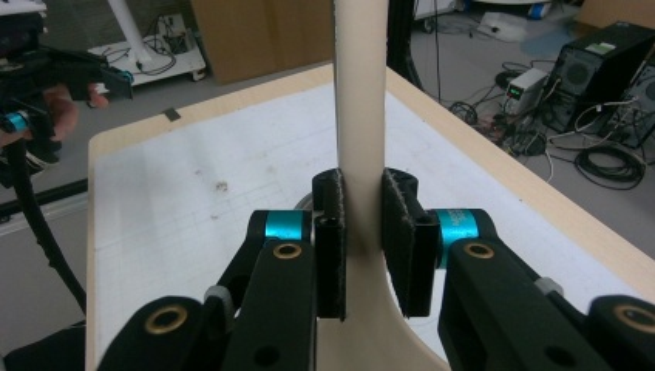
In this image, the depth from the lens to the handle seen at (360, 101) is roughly 9.4 cm.
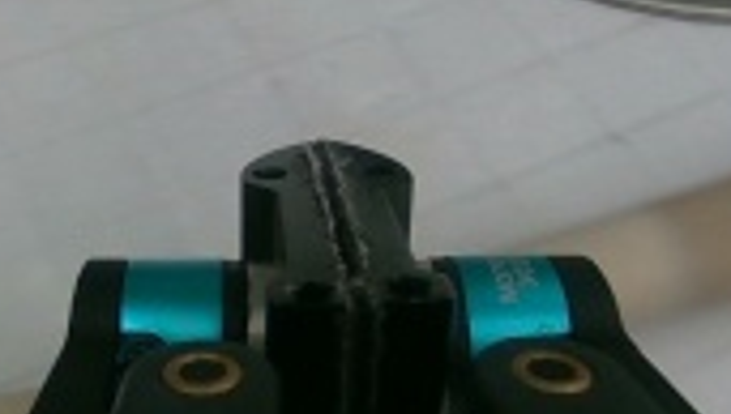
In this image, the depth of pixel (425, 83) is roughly 16.8 cm.
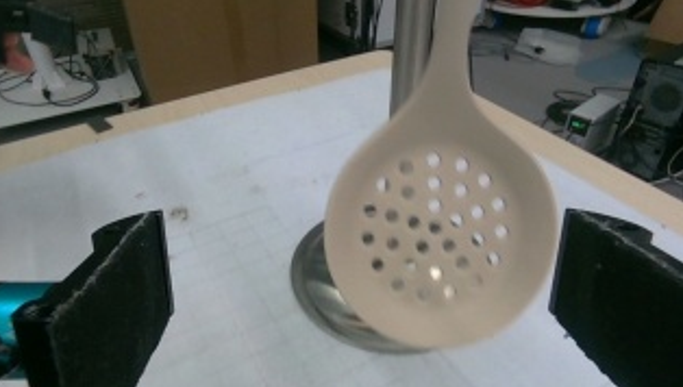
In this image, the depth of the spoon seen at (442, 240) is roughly 20.9 cm.
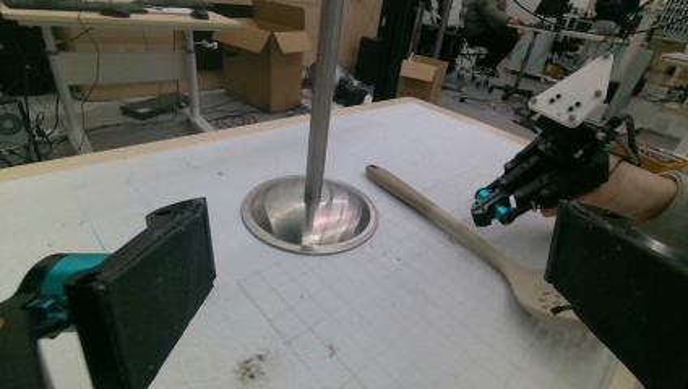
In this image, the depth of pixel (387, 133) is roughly 62.5 cm.
